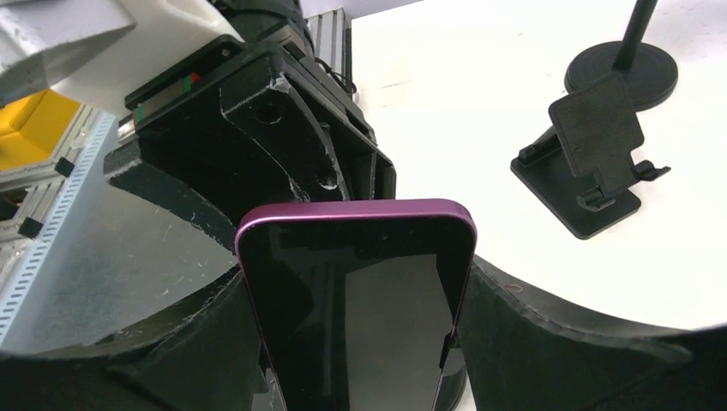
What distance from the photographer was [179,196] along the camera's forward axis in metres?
0.142

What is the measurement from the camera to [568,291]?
332 mm

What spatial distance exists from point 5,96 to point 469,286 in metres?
0.142

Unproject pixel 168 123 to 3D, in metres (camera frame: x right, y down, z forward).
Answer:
(-0.067, -0.029, 0.126)

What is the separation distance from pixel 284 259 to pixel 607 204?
29.3 cm

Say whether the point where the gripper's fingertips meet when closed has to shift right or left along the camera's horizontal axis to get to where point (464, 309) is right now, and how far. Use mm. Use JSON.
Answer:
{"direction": "right", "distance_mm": 36}

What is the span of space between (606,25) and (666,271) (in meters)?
0.357

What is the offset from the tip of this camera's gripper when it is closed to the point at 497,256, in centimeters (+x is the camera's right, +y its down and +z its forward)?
(13.4, 3.0, 21.6)

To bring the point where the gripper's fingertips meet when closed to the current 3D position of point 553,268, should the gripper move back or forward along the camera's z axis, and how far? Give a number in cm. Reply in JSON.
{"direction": "forward", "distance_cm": 19.6}

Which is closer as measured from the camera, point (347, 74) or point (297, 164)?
point (297, 164)

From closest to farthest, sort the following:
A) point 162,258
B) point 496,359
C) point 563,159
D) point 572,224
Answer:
point 496,359 → point 572,224 → point 563,159 → point 162,258

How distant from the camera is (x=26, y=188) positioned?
643 mm

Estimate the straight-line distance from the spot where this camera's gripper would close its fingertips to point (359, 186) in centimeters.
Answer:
3.5

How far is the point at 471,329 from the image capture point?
0.123 m

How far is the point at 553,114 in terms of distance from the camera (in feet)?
0.985

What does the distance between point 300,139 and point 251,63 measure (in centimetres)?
2.7

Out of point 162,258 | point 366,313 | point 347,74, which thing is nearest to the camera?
point 366,313

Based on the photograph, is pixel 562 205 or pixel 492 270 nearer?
pixel 492 270

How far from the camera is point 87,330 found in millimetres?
446

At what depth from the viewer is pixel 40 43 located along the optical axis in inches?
3.07

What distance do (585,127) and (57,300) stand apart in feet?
2.115

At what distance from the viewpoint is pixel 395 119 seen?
0.503m

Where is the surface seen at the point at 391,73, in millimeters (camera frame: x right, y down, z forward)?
(41, -204, 556)

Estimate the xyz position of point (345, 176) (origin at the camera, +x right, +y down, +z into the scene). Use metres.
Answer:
(-0.009, -0.014, 0.169)

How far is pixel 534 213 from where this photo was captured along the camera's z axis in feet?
1.247

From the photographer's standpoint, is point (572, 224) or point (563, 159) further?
point (563, 159)

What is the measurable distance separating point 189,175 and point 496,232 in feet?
1.032
